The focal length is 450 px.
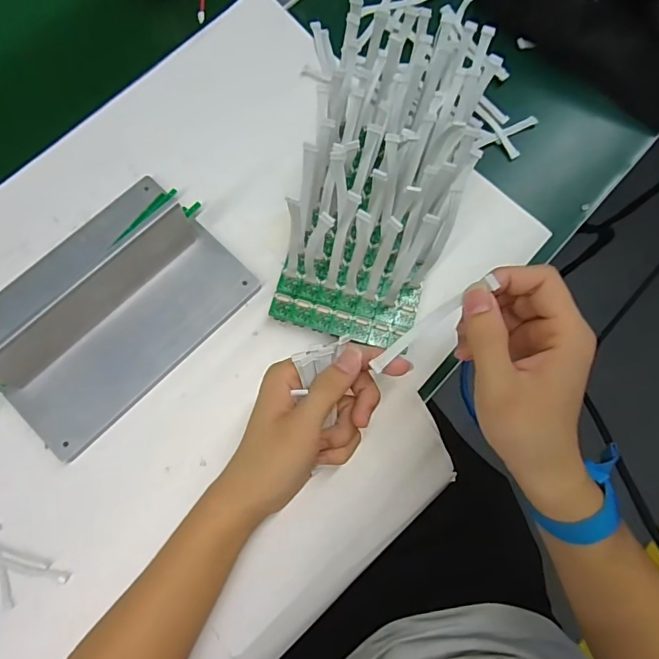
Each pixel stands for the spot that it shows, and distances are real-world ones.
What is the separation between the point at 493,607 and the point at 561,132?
0.462m

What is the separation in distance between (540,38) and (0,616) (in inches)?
25.87

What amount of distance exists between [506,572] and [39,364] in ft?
1.991

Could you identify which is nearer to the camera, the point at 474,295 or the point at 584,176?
the point at 474,295

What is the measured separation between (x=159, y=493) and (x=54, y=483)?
0.253 ft

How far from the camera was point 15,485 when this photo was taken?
12.33 inches

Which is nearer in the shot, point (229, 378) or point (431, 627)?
point (229, 378)

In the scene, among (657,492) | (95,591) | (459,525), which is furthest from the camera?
(657,492)

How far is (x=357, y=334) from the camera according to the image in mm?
355

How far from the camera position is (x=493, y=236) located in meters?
0.407

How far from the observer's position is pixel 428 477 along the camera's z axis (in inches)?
14.42

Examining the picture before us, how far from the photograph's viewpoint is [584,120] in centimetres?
44.2

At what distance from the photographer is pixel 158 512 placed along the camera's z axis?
12.59 inches

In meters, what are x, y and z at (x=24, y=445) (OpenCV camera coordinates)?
(-0.228, 0.087, 0.319)

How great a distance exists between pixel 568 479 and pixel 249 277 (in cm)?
26.3

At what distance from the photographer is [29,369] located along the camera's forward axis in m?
0.311

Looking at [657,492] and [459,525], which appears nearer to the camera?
[459,525]

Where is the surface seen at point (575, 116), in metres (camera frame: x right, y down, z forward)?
(0.226, -0.195, 0.443)

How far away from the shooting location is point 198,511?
0.277 m

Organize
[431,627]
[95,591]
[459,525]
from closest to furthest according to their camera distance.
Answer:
[95,591]
[431,627]
[459,525]

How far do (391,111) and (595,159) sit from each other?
0.709 ft

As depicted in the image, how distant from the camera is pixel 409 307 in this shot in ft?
1.182

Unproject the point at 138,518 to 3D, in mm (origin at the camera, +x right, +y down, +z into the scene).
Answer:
(-142, 140, 317)
